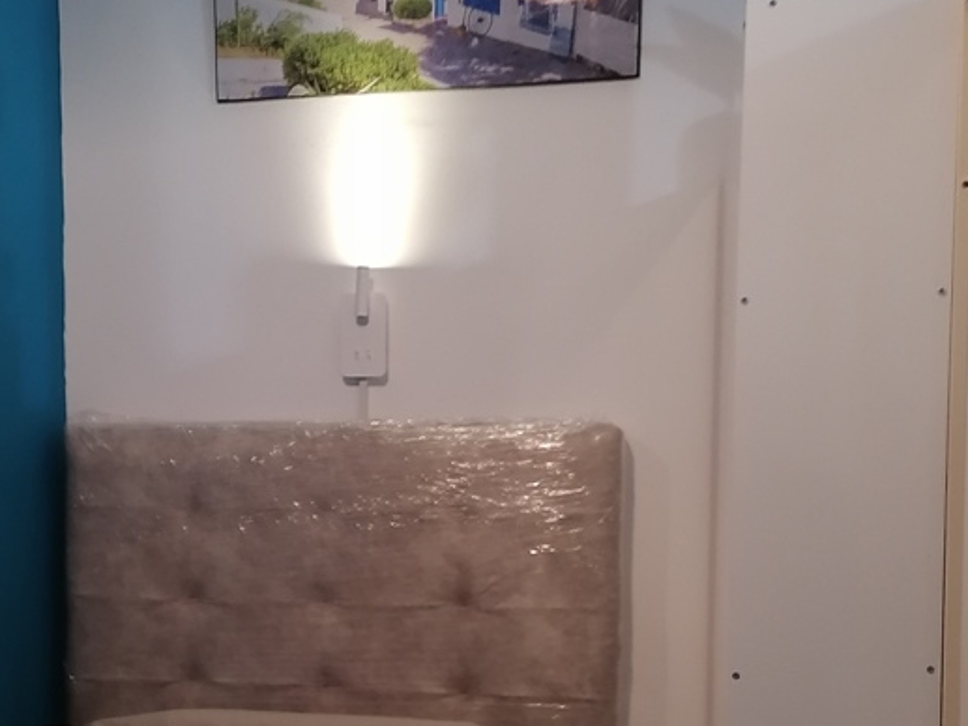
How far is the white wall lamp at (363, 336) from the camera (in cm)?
306.3
